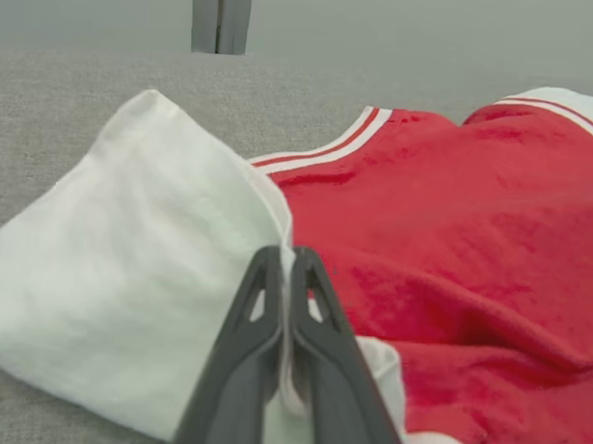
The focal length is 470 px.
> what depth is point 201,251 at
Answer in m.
0.118
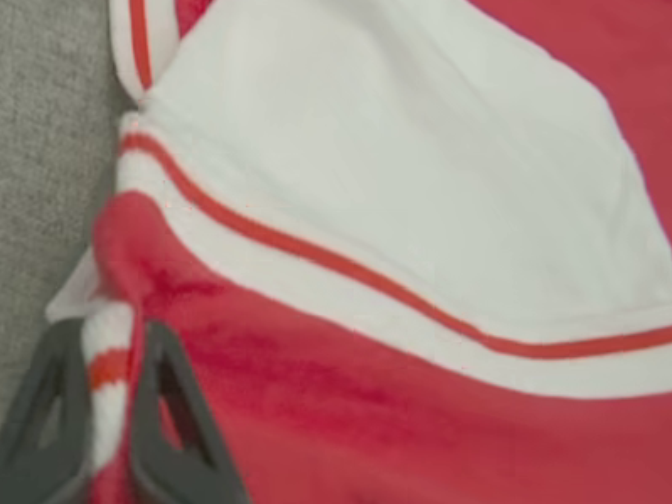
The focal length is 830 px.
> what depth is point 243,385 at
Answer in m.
0.149
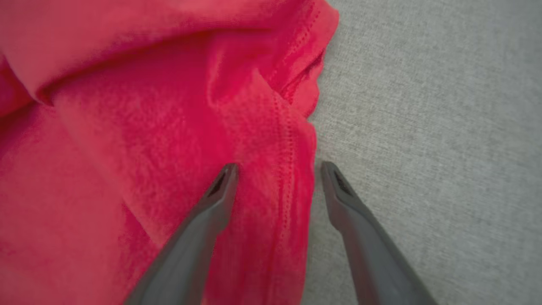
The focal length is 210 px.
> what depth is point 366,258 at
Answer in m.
0.062
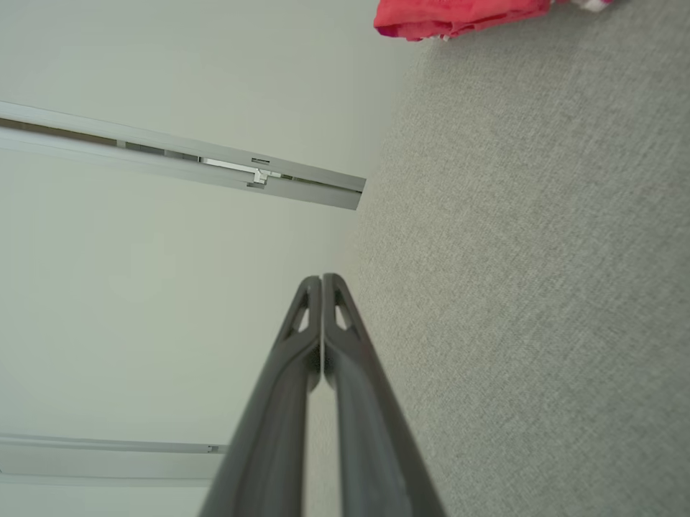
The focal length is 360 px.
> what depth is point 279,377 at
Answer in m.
0.068
